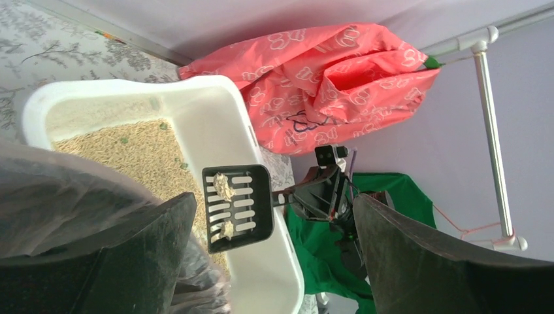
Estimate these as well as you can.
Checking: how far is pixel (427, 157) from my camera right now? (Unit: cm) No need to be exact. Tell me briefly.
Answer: 80cm or so.
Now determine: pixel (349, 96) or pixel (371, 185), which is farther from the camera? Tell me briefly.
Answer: Looks like pixel (371, 185).
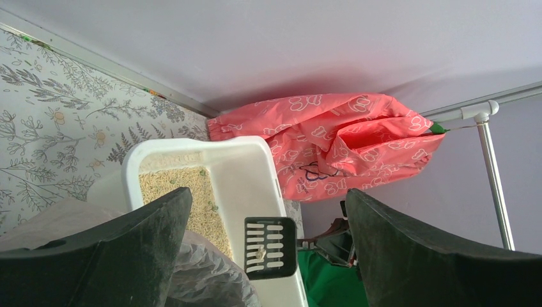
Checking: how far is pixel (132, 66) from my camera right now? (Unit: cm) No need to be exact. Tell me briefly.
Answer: 49cm or so.
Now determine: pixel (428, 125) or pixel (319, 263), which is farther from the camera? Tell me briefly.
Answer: Looks like pixel (319, 263).
